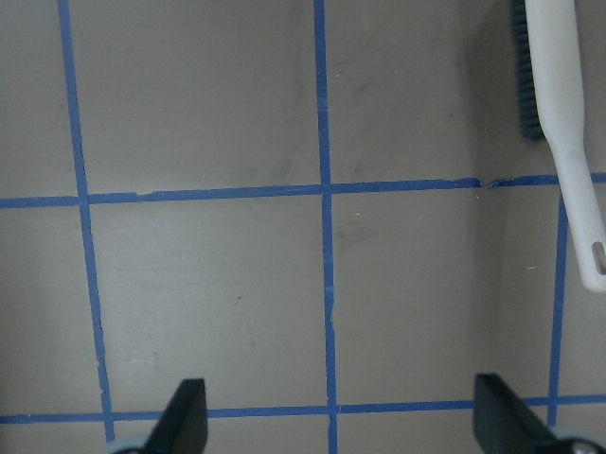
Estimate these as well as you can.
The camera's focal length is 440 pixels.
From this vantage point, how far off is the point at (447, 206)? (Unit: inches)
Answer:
roughly 17.4 inches
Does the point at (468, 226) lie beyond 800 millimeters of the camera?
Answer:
no
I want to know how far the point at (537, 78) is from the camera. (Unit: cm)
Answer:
roughly 37.6 centimeters
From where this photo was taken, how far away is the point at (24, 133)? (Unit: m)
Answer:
roughly 0.432 meters
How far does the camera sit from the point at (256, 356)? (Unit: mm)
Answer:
roughly 468 millimeters
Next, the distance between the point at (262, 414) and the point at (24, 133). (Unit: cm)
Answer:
roughly 38.1 centimeters
